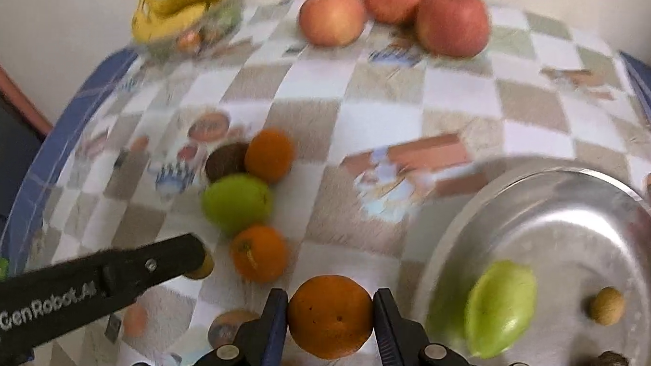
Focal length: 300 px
If you walked around to the far side and faced the camera, would the green fruit located at <503, 297> be on your left or right relative to the small orange fruit located at <271, 150>?
(A) right
(B) left
Answer:
(B)
Pulled directly away from the camera, would the green fruit located at <503, 297> lead the way ahead of the small orange fruit located at <271, 150>?
(A) yes
(B) no
Answer:
(B)
If you walked around to the far side and faced the camera, would the small orange fruit located at <271, 150> be on your left or right relative to the green fruit located at <503, 297>?
(A) left
(B) right
Answer:
(B)
Suppose you skip the small orange fruit located at <271, 150> except when it is nearer the camera than the green fruit located at <503, 297>. Do you skip the small orange fruit located at <271, 150>?
(A) no
(B) yes
Answer:
(B)
